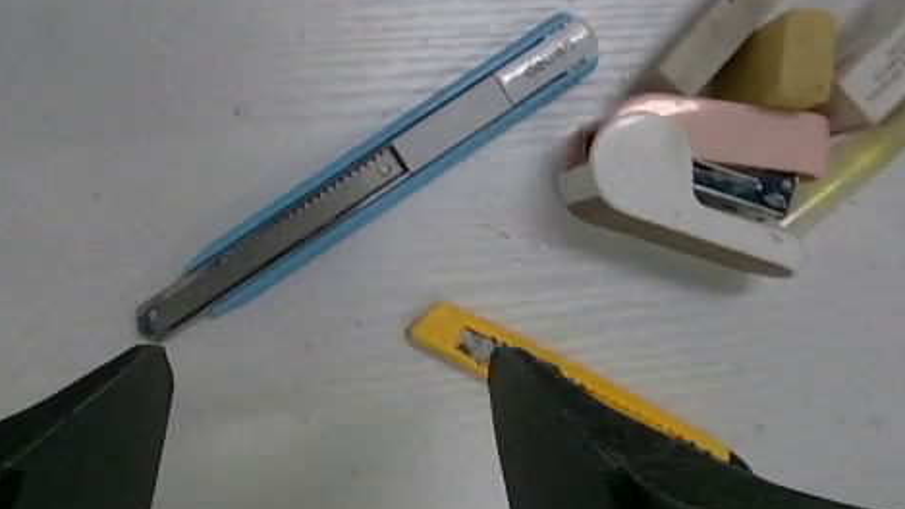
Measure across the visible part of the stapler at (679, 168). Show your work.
Actual span ≈ 5.6 cm
Endpoints: (575, 144), (791, 195)
Span in pixels = √((791 - 575)² + (195 - 144)²) = 222 px
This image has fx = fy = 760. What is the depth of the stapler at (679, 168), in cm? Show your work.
Distance = focal length × actual span / span in pixels = 760 × 5.6 / 222 = 19.2 cm
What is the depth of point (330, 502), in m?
0.208
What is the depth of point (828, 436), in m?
0.215
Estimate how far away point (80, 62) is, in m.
0.202
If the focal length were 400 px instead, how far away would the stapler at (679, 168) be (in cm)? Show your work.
Distance = focal length × actual span / span in pixels = 400 × 5.6 / 222 = 10.1 cm
